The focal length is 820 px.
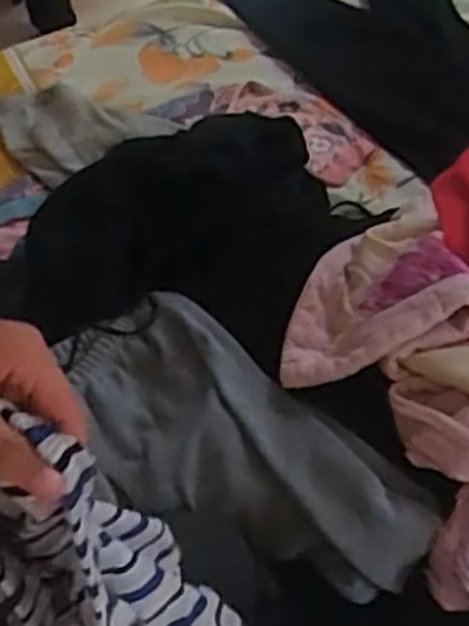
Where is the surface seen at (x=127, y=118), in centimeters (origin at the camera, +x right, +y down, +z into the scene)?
(-14.6, -26.6, 109.8)

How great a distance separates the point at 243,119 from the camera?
1.05 metres

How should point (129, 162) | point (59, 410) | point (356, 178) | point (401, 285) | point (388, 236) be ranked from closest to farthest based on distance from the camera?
point (59, 410) → point (401, 285) → point (388, 236) → point (129, 162) → point (356, 178)

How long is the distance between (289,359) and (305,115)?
47.3cm

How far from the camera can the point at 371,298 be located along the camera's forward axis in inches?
32.94

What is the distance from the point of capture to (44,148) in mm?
1109

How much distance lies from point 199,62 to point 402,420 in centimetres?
72.2

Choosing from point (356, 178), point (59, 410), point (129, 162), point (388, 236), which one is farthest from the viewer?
point (356, 178)

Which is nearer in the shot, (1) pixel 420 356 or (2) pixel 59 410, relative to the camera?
(2) pixel 59 410

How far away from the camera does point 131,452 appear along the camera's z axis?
2.789 feet

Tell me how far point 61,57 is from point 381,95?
0.51 meters

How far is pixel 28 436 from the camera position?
35.5 centimetres

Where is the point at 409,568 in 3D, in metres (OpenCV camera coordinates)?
(0.157, 0.229, 0.754)

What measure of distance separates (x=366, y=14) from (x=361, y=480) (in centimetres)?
83.9

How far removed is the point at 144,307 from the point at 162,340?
4.5cm

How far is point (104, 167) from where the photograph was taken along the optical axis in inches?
40.31

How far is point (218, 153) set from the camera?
3.212 feet

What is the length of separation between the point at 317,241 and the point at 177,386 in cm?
24.0

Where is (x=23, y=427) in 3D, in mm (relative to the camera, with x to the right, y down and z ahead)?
(-91, 49, 359)

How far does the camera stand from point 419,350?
31.37 inches

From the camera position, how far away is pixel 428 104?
1246mm

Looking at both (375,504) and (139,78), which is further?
(139,78)

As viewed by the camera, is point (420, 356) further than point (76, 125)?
No
